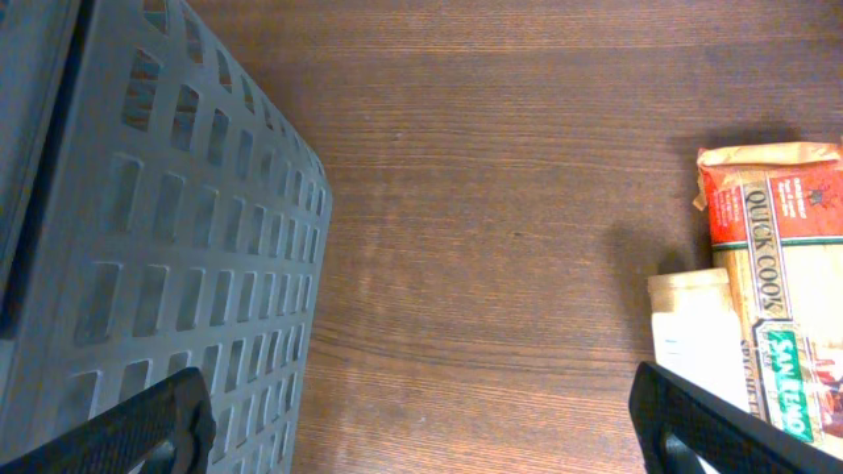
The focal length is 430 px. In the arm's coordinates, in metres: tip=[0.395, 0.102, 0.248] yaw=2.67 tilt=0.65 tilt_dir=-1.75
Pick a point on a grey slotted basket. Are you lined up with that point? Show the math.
Grey slotted basket: pixel (171, 283)
Spot straight below the gripper: (490, 330)
Offset right in the image ≈ -0.114 m
Offset up in the image ≈ 0.026 m
Image right, in the arm's axes = (cos(yaw), sin(yaw)) = (cos(2.67), sin(2.67)) = (-0.891, 0.454)
Image up, in the arm's axes = (-sin(yaw), cos(yaw)) = (-0.454, -0.891)
Move = offset right · image right + offset up · image up = -0.114 · (-0.891, 0.454) + 0.026 · (-0.454, -0.891) = (0.090, -0.075) m
Target = tip + move = (0.395, 0.102) + (0.090, -0.075) = (0.485, 0.027) m
Distance to move = √(0.090² + (-0.075)²) = 0.117 m
Lined up (within 0.02 m)? 0.117 ≥ 0.02, so no
